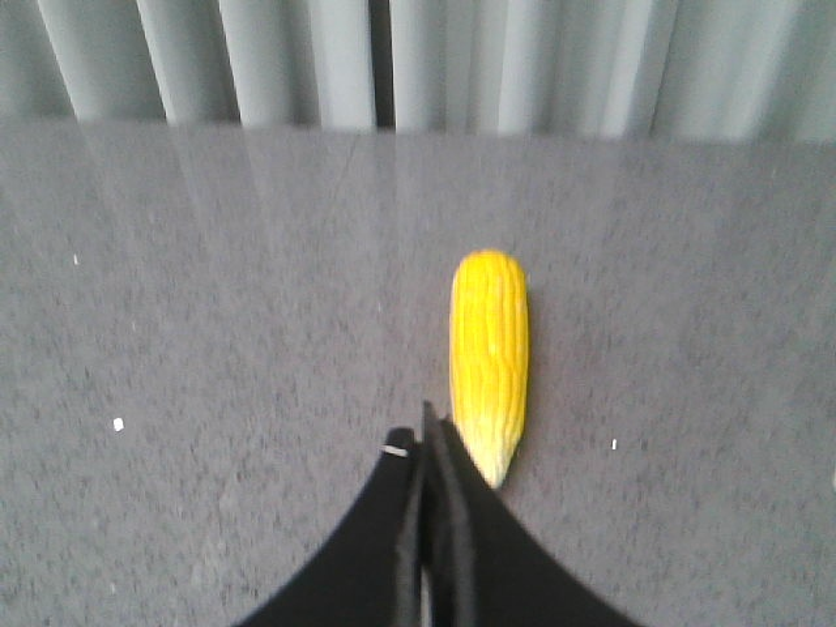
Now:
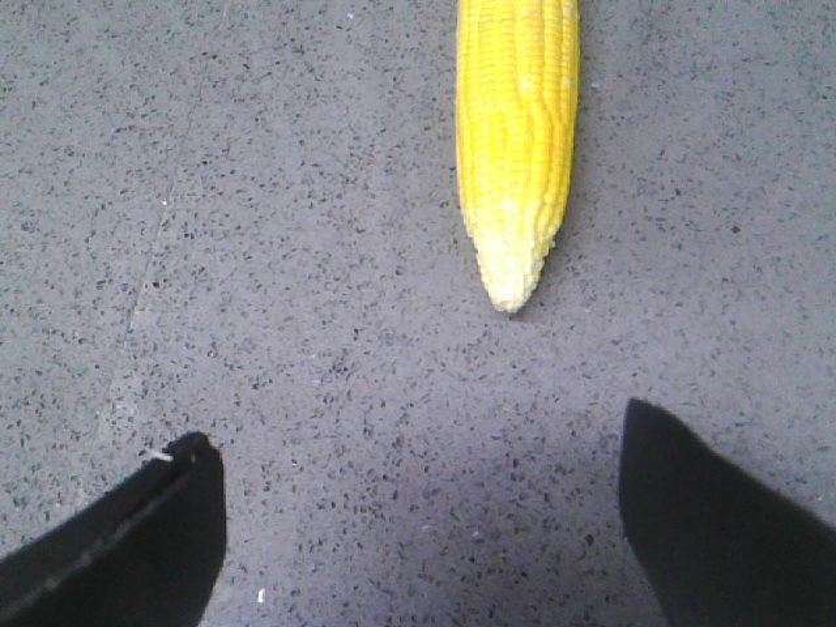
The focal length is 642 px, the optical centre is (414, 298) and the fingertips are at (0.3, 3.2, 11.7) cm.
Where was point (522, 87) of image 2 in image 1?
[491, 351]
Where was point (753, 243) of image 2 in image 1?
[656, 454]
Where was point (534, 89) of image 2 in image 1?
[499, 352]
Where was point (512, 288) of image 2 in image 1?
[489, 474]
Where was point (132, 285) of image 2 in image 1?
[222, 477]
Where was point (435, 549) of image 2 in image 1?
out of view
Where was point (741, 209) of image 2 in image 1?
[647, 432]
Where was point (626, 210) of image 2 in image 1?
[568, 431]
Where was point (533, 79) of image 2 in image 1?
[498, 346]
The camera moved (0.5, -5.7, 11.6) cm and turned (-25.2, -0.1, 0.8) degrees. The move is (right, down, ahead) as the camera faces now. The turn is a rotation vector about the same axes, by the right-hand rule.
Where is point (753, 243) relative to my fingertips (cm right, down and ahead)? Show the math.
Same point in image 1: (656, 454)
Lens distortion: small
With the camera's turn undone = (656, 454) rotated by (25.2, 0.1, -0.8) degrees = (656, 163)
Parallax in x = 656 − 753 = -97 px
Pixels from centre = 656 − 414 = 242 px
Depth = (focal length × move right − pixels from centre × move ahead) ÷ parallax = (642 × 0.5 − 242 × 11.6) ÷ (-97) = (321 − 2807.2) ÷ (-97) = -2486.2 ÷ (-97) = 25.6 cm
Right of the camera ≈ 13.3 cm
Down from the camera ≈ -2.2 cm
Offset = (right, down, depth) − fingertips = (13.3, -2.2, 25.6) − (0.3, 3.2, 11.7) = (13.0, -5.4, 13.9) cm
Between the fingers? no
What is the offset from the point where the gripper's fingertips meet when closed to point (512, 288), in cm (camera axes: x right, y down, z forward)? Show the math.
Same point in image 1: (489, 474)
Lens distortion: small
With the camera's turn undone = (489, 474) rotated by (25.2, 0.1, -0.8) degrees = (489, 185)
Parallax in y = 185 − 288 = -103 px
Pixels from centre = 185 − 298 = -113 px
Depth = (focal length × move down − pixels from centre × move ahead) ÷ parallax = (642 × (-5.7) − (-113) × 11.6) ÷ (-103) = (-3659.4 − (-1310.8)) ÷ (-103) = -2348.6 ÷ (-103) = 22.8 cm
Right of the camera = (x − centre x) × depth ÷ focal length = (512 − 414) × 22.8 ÷ 642 = 3.5 cm
Down from the camera = (y − centre y) × depth ÷ focal length = (288 − 298) × 22.8 ÷ 642 = -0.4 cm
Offset = (right, down, depth) − fingertips = (3.5, -0.4, 22.8) − (0.3, 3.2, 11.7) = (3.2, -3.6, 11.1) cm
Between the fingers? no
